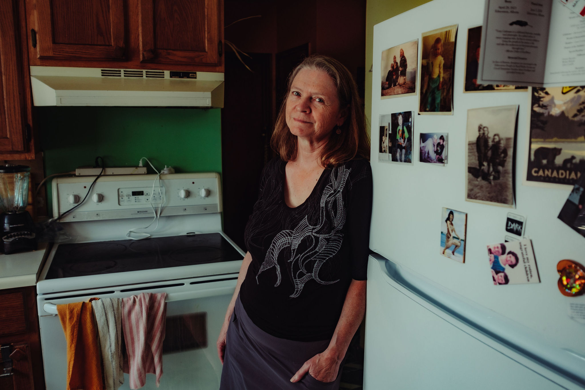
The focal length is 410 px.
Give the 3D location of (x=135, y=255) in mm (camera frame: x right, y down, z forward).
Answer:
(-686, 266, 1783)

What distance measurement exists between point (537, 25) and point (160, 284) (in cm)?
146

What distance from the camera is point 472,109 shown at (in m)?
0.60

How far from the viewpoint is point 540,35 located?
1.65 feet

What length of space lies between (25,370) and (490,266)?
1.68 metres

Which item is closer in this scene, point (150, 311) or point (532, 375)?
point (532, 375)

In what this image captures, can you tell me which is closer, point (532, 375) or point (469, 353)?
point (532, 375)

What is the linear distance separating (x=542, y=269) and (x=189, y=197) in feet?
5.93

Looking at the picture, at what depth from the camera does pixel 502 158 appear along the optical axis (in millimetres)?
554

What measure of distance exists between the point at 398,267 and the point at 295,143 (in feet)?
2.14

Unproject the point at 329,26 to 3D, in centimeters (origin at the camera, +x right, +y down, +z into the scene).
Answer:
(35, -163, 394)

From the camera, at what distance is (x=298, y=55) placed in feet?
12.9

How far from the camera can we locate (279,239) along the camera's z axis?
1.14 metres

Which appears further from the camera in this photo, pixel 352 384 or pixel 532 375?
pixel 352 384

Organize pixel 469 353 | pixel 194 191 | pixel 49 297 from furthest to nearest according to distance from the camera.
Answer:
1. pixel 194 191
2. pixel 49 297
3. pixel 469 353

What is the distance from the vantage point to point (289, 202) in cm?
121

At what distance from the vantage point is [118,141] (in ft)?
6.88

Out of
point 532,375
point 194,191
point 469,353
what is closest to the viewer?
point 532,375

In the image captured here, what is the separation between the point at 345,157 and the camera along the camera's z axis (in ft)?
3.68

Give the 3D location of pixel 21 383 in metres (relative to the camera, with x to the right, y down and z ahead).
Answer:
(-1.01, 0.70, 1.53)

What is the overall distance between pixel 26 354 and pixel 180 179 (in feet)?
3.22

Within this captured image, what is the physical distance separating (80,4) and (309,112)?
1.17m

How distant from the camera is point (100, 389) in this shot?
1470 mm
